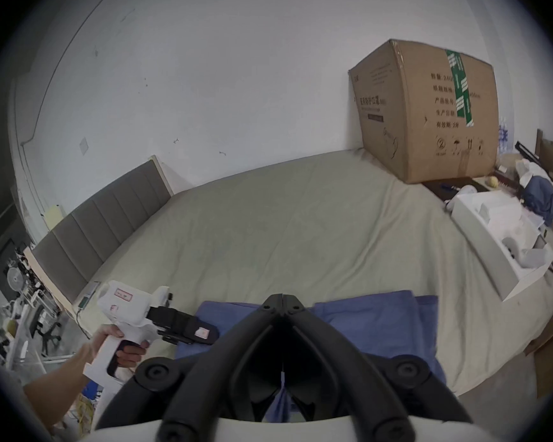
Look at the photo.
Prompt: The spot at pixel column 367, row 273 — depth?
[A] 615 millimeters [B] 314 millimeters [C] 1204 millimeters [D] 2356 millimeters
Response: [B]

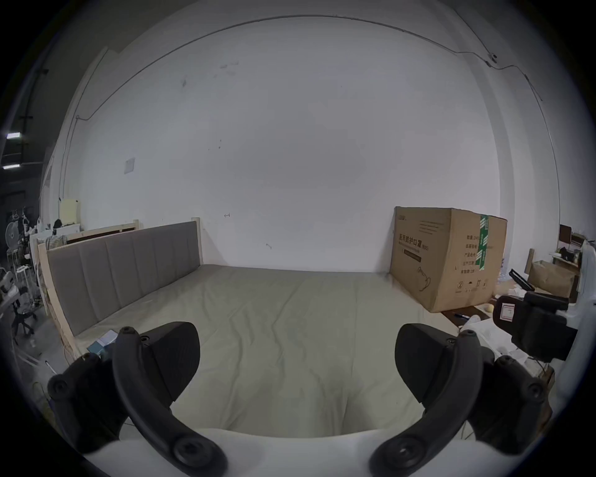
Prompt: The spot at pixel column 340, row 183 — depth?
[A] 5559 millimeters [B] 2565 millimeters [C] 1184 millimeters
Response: [C]

